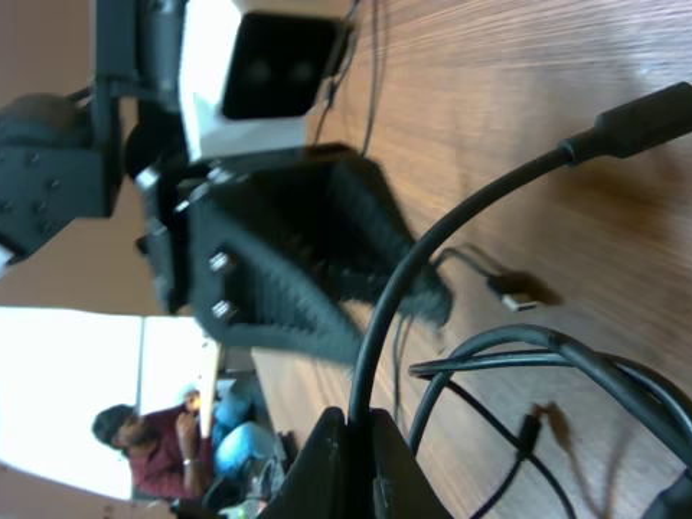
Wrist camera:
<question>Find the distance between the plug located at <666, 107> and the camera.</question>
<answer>~10.2 cm</answer>
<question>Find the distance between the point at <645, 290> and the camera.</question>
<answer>~17.9 cm</answer>
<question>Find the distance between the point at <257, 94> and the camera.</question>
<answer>~16.8 cm</answer>
